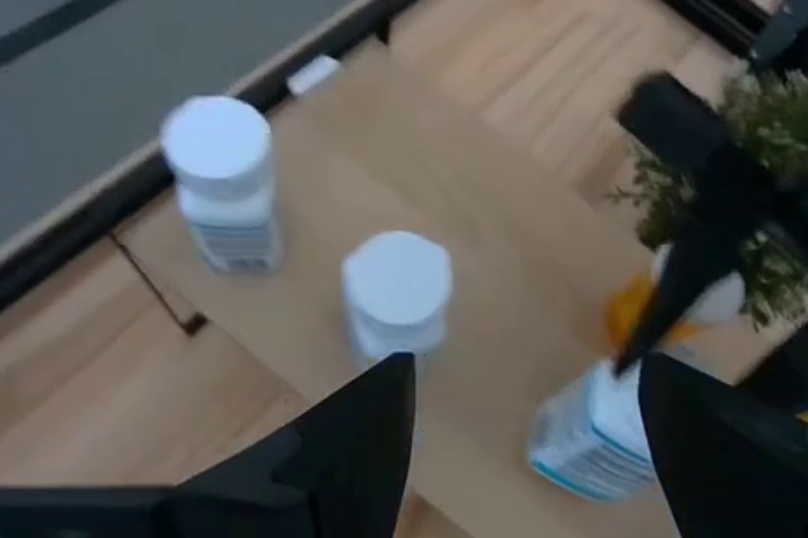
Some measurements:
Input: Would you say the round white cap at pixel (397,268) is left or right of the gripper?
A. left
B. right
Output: A.
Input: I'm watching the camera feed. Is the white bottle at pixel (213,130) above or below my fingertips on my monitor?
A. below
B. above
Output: B.
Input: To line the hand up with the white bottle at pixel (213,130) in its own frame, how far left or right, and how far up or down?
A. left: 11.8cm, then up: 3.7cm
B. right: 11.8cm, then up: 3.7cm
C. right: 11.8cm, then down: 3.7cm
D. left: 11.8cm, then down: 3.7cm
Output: A.
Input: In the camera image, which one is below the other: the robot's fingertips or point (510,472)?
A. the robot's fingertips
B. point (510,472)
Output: B.
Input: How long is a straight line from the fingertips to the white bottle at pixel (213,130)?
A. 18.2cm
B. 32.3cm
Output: A.
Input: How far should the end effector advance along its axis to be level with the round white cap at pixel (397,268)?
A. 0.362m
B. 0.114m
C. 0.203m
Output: B.
